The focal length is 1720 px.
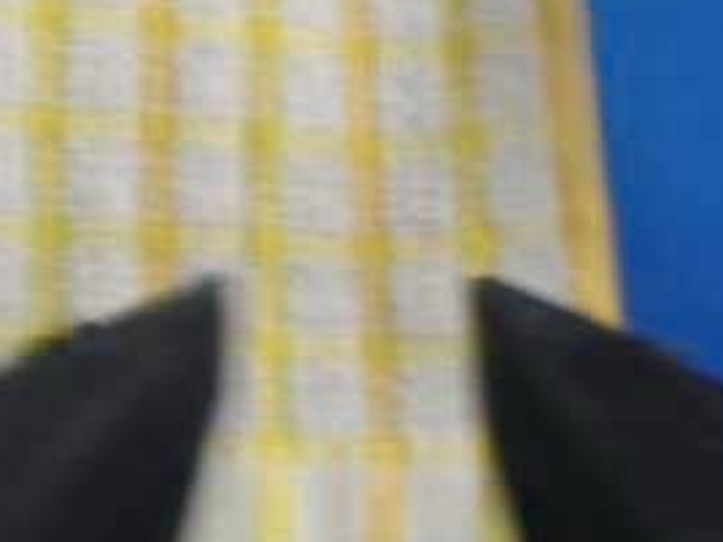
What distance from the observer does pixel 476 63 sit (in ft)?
0.736

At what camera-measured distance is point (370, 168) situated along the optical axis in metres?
0.219

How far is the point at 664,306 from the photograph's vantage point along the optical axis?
0.740 ft

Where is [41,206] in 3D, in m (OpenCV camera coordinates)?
(-0.039, -0.008, 0.209)

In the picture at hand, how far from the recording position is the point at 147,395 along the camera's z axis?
0.403 ft

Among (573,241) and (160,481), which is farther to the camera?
(573,241)

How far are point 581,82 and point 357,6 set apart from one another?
0.031m

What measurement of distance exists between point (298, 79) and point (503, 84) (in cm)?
2.7

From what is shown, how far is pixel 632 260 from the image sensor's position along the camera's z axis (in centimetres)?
22.6

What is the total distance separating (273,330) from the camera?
0.694 ft

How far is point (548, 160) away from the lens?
22.3cm

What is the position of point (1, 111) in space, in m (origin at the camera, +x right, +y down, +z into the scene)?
(-0.044, -0.020, 0.210)

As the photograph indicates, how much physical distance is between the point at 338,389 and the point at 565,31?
0.190ft

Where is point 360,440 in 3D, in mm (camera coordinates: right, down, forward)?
(0, 21, 209)

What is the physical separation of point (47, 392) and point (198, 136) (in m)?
0.099

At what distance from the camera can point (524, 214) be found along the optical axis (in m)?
0.220

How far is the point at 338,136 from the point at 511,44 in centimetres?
2.7

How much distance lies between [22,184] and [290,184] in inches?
1.31

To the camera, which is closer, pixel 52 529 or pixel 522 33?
pixel 52 529

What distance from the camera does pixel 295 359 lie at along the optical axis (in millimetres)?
211
